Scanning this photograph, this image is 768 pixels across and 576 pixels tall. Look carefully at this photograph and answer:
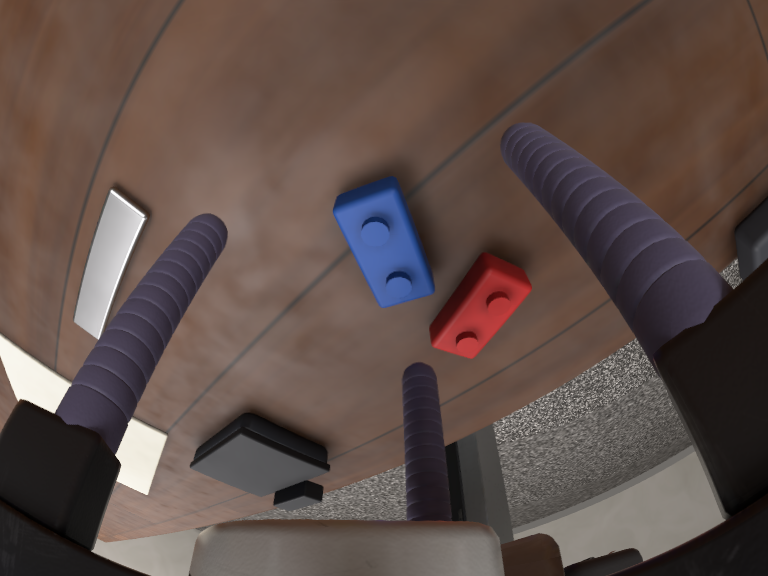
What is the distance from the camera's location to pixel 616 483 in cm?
247.2

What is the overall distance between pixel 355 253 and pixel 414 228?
0.095ft

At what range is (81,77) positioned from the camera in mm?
117

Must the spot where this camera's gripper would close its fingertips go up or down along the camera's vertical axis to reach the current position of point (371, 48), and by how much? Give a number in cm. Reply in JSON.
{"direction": "up", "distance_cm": 8.4}

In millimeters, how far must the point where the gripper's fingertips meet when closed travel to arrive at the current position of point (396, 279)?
28

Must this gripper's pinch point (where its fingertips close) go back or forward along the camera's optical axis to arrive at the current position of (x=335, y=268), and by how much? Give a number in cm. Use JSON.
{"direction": "forward", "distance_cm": 5.0}

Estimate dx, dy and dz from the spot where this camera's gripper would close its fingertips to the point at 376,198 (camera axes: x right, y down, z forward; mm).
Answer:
(-2, -25, 7)

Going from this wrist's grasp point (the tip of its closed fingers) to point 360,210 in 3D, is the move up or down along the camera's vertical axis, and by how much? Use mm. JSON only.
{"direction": "up", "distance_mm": 21}

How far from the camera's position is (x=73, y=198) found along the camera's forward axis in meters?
0.158

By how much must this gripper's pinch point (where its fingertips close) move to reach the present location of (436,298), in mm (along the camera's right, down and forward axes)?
(31, 18, 63)

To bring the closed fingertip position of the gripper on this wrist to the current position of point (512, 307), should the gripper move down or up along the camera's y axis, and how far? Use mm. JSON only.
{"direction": "down", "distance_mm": 22}

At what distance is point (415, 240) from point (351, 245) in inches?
1.12

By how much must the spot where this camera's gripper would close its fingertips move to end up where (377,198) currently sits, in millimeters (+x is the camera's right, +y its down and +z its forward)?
(-1, -25, 7)

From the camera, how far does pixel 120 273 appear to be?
18.5cm

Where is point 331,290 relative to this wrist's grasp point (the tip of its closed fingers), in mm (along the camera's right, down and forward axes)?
(-27, 13, 59)

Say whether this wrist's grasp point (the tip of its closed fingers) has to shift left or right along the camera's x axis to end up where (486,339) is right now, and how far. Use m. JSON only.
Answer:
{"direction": "right", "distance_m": 0.059}

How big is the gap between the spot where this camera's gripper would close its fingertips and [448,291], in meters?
0.071

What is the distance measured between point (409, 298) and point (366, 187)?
0.191 feet

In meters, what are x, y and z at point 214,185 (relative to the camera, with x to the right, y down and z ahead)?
(-0.082, -0.050, 0.160)

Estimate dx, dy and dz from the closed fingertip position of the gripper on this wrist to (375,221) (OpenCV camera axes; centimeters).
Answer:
(-0.2, -1.6, 0.8)
